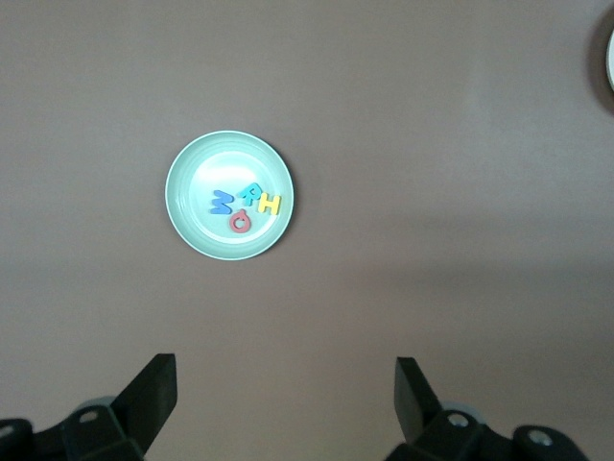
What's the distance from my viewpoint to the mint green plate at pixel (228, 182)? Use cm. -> 59.2
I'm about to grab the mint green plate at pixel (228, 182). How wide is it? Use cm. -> 19.8
